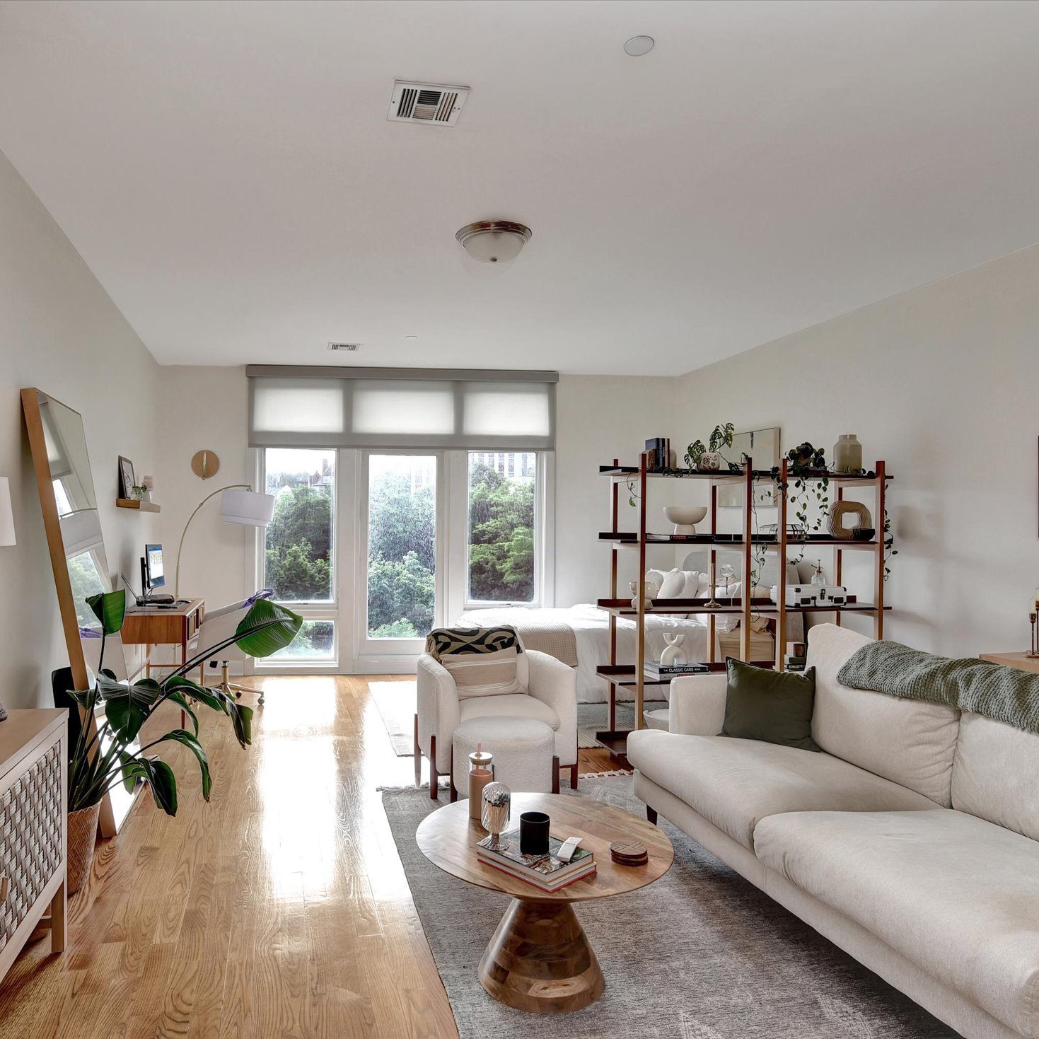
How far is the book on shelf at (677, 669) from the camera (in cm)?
507.8
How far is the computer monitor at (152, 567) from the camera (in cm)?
642.2
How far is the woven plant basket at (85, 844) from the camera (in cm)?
304.5
